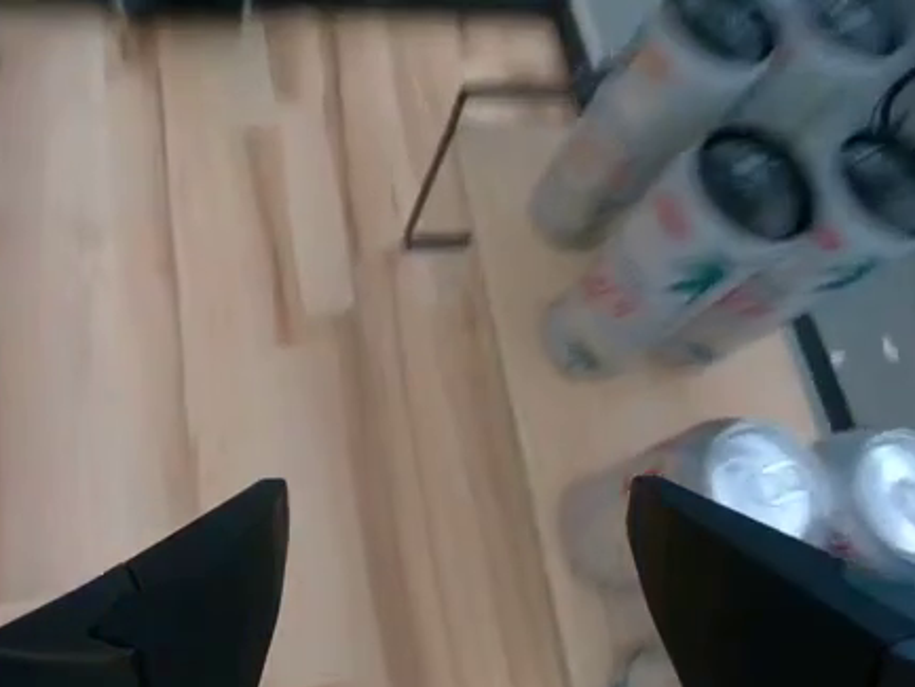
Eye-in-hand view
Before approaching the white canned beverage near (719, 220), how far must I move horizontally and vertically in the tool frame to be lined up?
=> 11.1 centimetres to the right, 2.2 centimetres up
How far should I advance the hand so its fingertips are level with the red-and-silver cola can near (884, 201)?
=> 19.6 centimetres
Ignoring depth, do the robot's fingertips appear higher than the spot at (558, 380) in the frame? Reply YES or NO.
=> NO
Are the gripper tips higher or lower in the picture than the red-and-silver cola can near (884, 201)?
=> lower
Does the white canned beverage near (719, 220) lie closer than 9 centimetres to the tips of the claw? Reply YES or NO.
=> NO
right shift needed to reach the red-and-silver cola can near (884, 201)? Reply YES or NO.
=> YES
